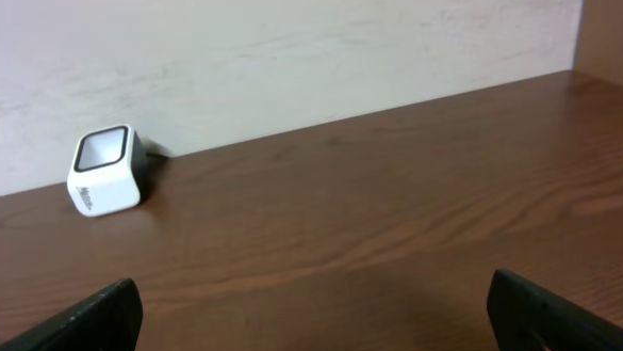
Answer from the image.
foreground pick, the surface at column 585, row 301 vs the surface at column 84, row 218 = surface at column 585, row 301
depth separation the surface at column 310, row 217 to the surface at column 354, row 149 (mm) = 114
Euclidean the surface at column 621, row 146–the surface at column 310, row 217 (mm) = 363
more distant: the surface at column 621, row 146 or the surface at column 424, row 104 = surface at column 424, row 104
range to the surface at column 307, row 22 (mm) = 529
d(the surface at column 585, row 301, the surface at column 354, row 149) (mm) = 317
